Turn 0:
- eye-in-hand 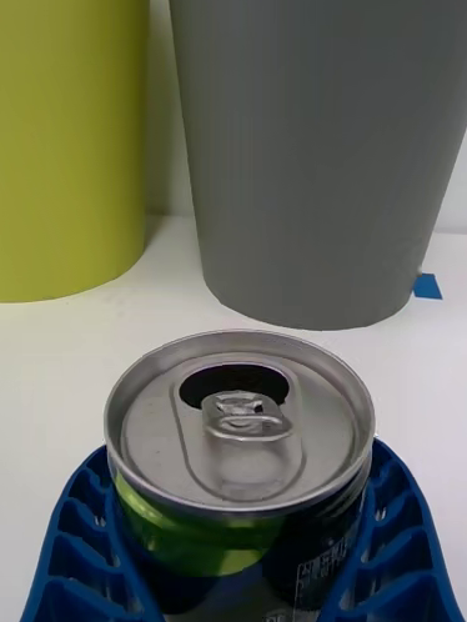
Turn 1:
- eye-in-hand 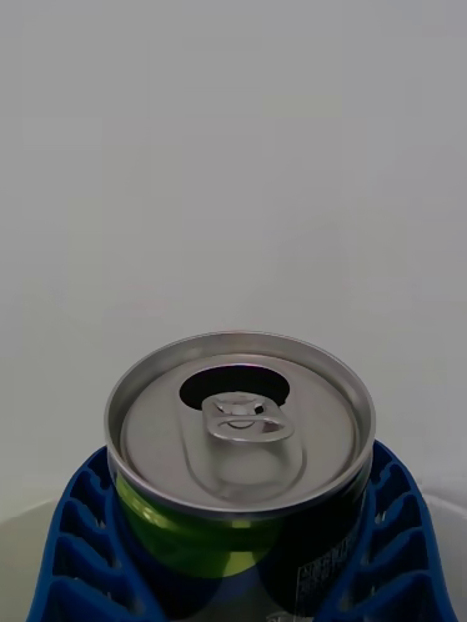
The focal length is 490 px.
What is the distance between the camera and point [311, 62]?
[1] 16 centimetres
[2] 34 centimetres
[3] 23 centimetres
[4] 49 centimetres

3

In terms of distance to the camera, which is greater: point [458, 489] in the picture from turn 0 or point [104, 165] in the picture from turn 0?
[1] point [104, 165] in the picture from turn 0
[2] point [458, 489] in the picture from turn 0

1

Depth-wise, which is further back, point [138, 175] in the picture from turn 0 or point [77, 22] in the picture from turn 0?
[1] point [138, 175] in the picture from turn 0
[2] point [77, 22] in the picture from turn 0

1

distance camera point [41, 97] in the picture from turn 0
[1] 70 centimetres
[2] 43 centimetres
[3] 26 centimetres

3

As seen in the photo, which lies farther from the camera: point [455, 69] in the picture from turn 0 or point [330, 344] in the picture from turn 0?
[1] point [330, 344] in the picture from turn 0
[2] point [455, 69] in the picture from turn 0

1

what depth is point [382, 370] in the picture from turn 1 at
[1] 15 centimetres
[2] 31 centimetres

2

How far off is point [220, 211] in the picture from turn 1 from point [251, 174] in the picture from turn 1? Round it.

3 centimetres.

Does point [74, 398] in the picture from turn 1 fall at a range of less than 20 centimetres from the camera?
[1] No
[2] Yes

1

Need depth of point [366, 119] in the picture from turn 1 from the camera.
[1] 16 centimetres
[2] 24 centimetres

2

